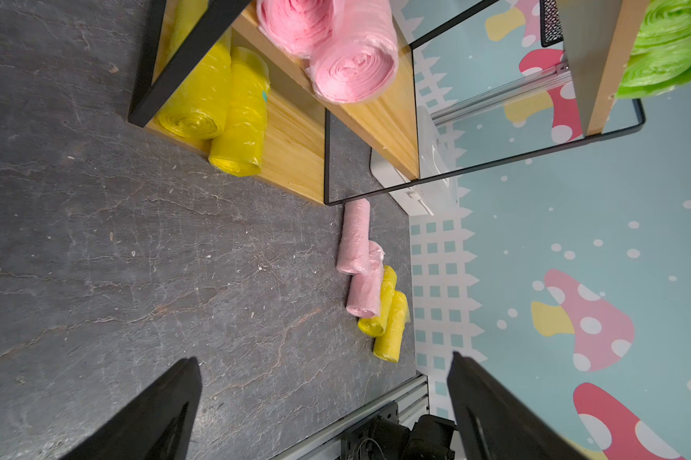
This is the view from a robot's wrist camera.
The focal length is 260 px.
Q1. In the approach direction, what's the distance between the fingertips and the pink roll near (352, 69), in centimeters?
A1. ~14 centimeters

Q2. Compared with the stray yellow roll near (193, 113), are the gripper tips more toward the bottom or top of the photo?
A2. Bottom

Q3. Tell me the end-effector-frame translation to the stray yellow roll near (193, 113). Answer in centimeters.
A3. 12 centimeters to the left, 7 centimeters up, 20 centimeters forward

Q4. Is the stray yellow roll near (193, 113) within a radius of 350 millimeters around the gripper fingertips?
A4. Yes

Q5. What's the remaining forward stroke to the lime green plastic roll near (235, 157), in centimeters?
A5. ~21 centimeters

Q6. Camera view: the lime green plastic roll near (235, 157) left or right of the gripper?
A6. Left

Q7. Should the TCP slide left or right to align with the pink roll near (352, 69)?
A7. Right

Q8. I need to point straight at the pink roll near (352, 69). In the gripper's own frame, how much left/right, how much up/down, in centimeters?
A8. 2 centimeters to the right, 10 centimeters up

